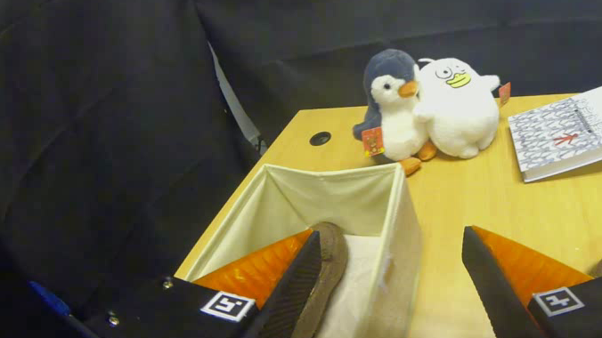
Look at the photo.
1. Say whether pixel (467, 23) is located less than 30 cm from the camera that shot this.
Nope
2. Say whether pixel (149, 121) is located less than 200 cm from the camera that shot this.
Yep
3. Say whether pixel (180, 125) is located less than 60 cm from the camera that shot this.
Nope
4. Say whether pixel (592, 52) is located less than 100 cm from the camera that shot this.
Yep
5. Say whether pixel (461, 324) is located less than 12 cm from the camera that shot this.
Nope
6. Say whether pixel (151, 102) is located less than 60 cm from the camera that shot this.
Nope
